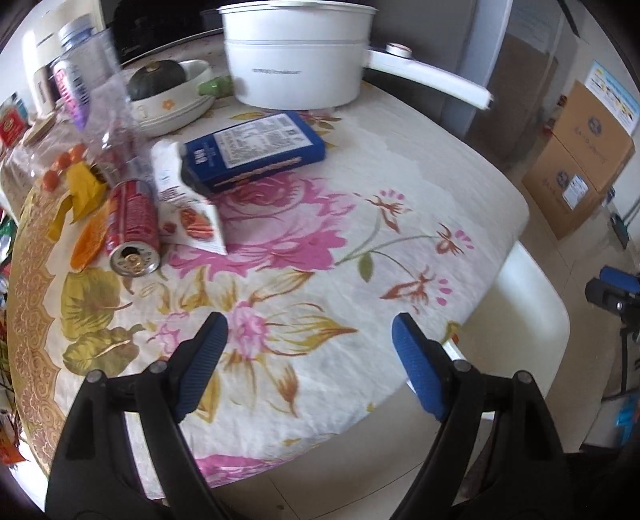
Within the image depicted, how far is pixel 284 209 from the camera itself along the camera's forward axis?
8.94 inches

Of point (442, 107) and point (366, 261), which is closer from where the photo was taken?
point (366, 261)

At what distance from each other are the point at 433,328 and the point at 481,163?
11.08 inches

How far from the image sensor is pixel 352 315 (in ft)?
0.577

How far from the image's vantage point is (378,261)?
200 mm

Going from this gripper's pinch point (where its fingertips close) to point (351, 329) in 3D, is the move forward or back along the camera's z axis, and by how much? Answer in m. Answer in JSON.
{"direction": "forward", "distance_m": 0.040}

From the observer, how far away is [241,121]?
311 millimetres

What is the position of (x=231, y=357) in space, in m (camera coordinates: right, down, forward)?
(-0.056, 0.076, 0.159)

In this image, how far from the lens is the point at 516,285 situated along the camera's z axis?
298 mm

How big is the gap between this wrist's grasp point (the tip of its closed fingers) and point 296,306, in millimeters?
50

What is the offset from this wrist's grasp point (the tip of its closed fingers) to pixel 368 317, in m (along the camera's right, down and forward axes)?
(0.044, 0.014, 0.044)

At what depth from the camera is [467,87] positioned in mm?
246

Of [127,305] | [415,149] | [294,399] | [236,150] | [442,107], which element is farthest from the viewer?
[442,107]

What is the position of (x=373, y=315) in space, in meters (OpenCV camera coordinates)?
(0.048, 0.048, 0.176)

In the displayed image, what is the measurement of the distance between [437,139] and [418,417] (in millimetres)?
510

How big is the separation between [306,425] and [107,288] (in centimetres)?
21.5

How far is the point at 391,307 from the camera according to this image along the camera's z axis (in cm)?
17.9

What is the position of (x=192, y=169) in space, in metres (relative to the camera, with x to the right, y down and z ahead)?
(-0.118, -0.084, 0.219)

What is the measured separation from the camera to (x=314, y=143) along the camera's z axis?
9.69 inches

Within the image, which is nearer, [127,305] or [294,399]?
[294,399]

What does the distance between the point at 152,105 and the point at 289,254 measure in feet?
0.958

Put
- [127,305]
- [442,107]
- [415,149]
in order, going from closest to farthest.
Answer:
[127,305] < [415,149] < [442,107]

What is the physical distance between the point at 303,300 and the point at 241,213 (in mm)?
101

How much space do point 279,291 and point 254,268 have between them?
2.9cm

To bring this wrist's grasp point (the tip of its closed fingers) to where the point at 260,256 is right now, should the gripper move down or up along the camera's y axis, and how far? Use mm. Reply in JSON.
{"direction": "up", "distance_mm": 31}

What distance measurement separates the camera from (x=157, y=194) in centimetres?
20.5

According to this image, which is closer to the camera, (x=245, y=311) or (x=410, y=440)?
(x=245, y=311)
